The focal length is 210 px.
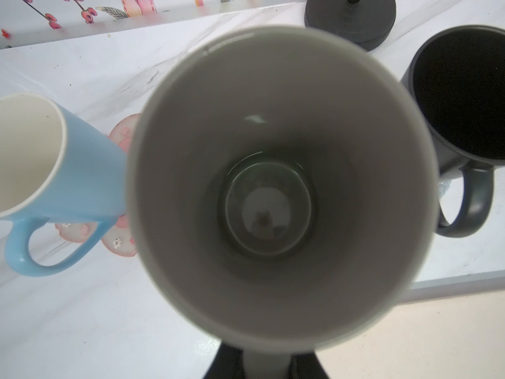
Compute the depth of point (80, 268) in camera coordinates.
about 23.8 centimetres

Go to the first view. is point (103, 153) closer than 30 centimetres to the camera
yes

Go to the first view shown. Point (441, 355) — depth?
about 17.8 centimetres

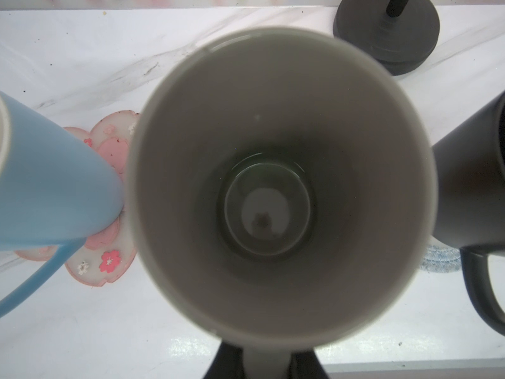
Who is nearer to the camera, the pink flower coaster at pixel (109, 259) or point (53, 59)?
the pink flower coaster at pixel (109, 259)

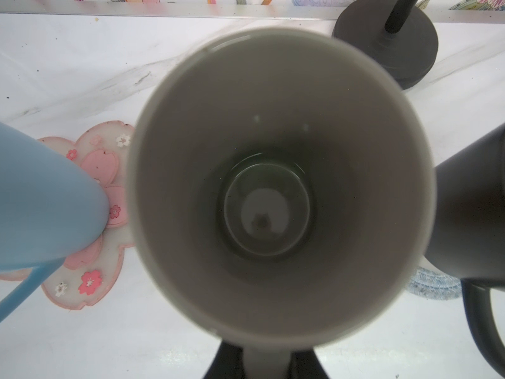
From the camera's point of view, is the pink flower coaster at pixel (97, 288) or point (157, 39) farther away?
point (157, 39)

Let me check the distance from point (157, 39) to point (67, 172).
about 17.8 centimetres

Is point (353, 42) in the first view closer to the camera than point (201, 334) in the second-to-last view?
no

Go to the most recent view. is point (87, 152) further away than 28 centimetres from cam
no

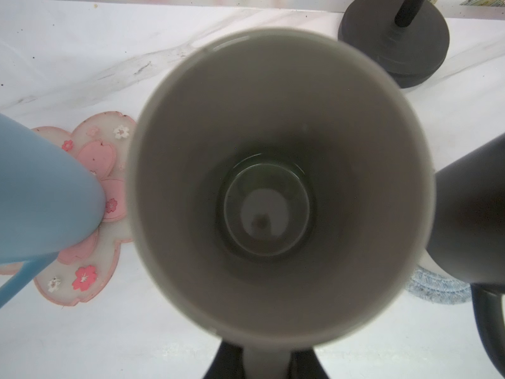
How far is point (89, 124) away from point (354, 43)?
about 26.9 centimetres

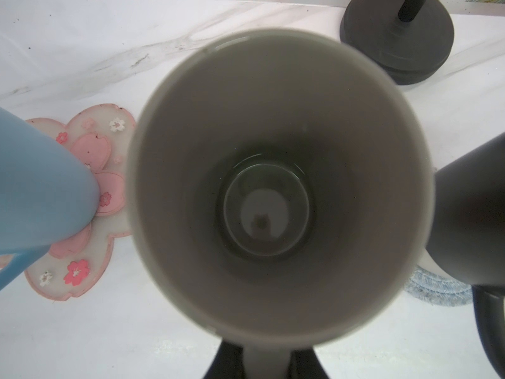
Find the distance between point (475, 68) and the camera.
about 20.5 centimetres

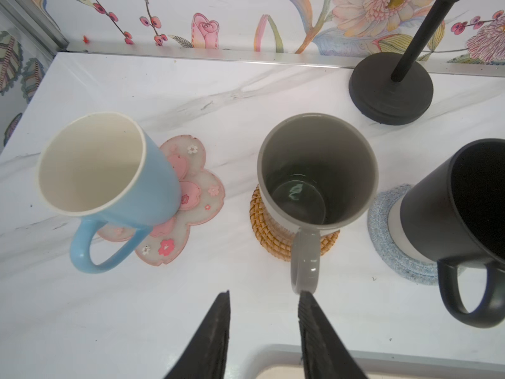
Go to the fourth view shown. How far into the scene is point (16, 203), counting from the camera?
about 11.3 centimetres

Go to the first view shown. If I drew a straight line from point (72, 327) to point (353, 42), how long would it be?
about 41.8 centimetres

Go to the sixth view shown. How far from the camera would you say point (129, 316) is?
about 23.3 centimetres

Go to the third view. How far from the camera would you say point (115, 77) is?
about 23.5 centimetres

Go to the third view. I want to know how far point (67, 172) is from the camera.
about 14.7 centimetres

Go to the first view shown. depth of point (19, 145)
about 17.9 centimetres

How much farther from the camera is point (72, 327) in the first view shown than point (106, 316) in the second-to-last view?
5.7 centimetres

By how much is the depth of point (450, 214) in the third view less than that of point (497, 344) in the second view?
5.1 centimetres

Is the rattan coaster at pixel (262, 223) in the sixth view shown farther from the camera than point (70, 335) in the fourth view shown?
yes

